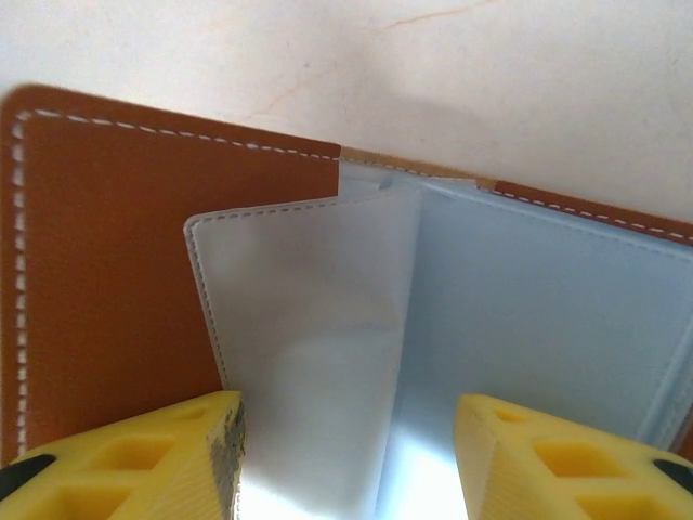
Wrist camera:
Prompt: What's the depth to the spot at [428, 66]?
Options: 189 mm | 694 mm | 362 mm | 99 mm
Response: 99 mm

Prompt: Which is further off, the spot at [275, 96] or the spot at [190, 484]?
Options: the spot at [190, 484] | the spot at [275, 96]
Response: the spot at [275, 96]

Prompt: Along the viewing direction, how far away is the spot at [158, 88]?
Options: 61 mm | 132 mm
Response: 132 mm

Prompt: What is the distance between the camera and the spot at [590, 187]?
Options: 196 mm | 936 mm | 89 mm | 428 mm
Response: 89 mm

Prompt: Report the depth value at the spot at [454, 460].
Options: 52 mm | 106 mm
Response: 106 mm

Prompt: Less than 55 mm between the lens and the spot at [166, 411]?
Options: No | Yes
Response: No

